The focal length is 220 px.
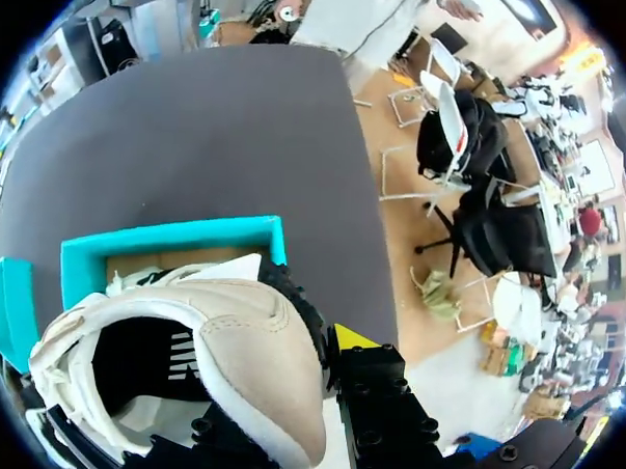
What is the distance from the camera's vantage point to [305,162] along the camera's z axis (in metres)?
0.441

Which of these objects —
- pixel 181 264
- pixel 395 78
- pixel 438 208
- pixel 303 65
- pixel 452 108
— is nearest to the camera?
pixel 181 264

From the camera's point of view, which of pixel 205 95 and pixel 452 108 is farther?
pixel 452 108

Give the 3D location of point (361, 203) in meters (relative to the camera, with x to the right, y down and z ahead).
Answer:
(0.103, -0.065, 0.453)

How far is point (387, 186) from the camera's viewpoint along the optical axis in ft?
4.598

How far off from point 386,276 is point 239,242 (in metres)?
0.298

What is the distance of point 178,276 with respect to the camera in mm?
257

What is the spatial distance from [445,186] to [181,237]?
1.192m

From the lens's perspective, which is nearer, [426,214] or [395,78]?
[426,214]

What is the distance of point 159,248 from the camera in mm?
307

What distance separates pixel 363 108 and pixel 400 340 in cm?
173.5

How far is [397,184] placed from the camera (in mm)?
1424

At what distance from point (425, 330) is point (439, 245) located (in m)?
0.625

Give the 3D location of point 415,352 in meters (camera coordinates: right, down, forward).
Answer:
(0.705, 0.804, 1.231)

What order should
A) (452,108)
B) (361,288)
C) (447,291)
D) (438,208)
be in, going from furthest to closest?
1. (438,208)
2. (447,291)
3. (452,108)
4. (361,288)

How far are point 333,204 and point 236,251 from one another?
8.21 inches

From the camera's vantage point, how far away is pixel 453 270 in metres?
1.298

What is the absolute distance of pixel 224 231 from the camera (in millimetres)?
270

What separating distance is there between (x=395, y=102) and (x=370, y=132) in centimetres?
56.6

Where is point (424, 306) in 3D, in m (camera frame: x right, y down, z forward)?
(0.758, 0.488, 1.306)

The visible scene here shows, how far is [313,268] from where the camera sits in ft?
1.315

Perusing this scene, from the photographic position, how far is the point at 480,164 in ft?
2.707

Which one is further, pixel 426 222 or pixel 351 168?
pixel 426 222
